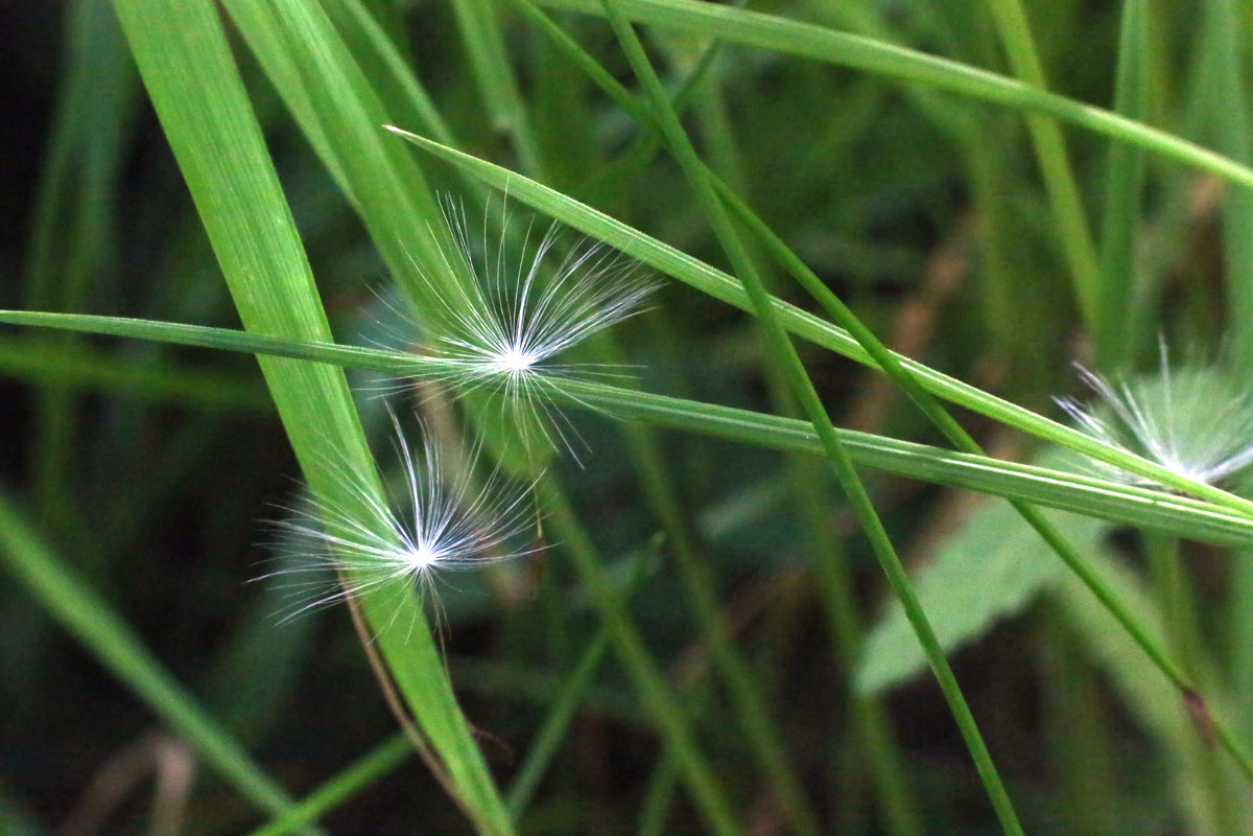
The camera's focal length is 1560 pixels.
### how far is it the dandelion seed near (401, 533) to the broad green leaf near (973, 586)
I need it in inches. No need to be exact.
2 inches

### What's farther from the viewpoint: the broad green leaf near (973, 586) or the dandelion seed near (401, 533)?
The broad green leaf

### For a 1.1 inches opening, is the dandelion seed near (401, 533) narrow enough? Answer yes or no.
Yes

